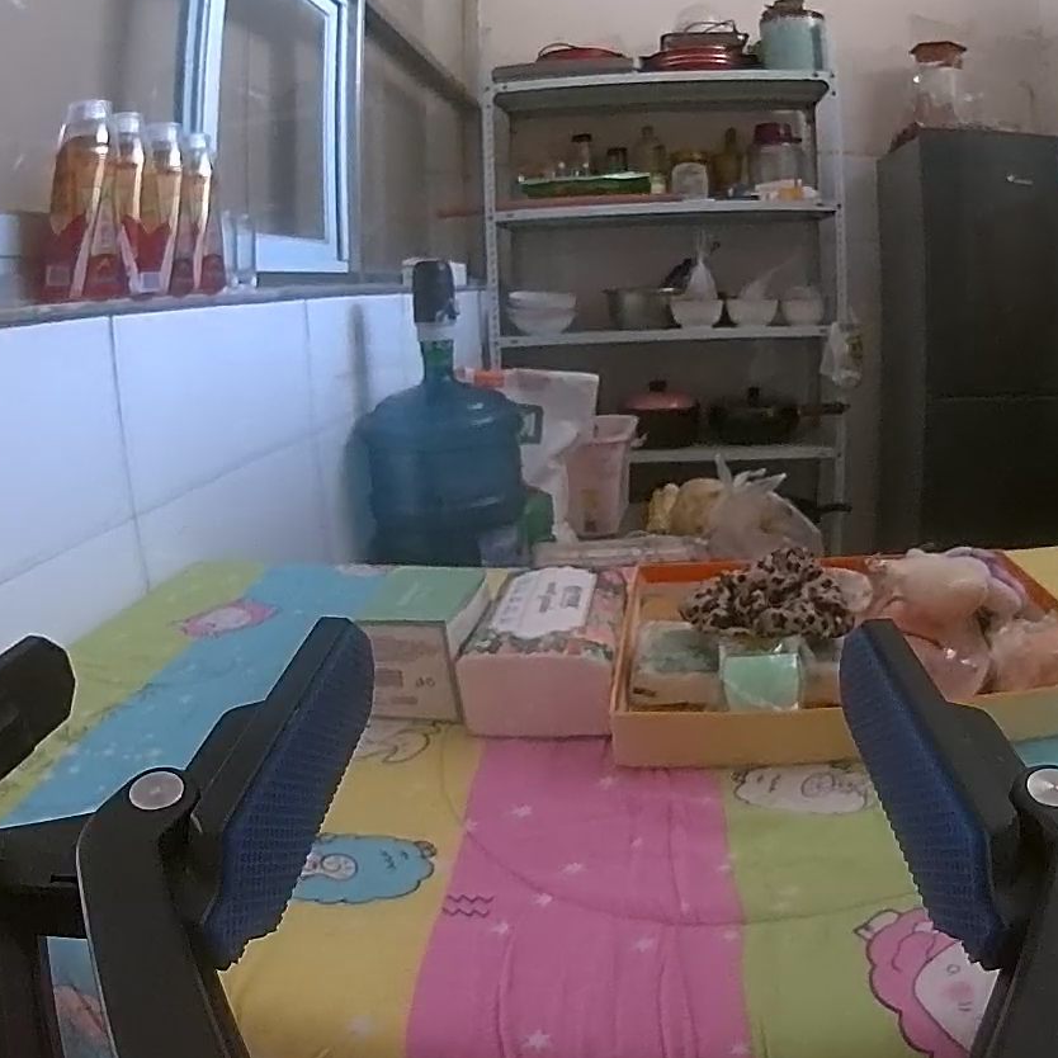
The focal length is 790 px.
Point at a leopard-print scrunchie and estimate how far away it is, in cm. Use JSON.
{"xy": [764, 594], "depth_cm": 45.9}
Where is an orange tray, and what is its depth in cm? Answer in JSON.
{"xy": [778, 738], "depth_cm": 37.3}
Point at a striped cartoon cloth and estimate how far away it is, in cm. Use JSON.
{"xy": [601, 900], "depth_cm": 28.4}
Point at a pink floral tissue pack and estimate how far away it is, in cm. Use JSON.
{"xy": [547, 643], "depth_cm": 41.3}
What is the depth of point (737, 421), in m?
2.242
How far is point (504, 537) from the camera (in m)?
1.245
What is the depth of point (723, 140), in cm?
240.7
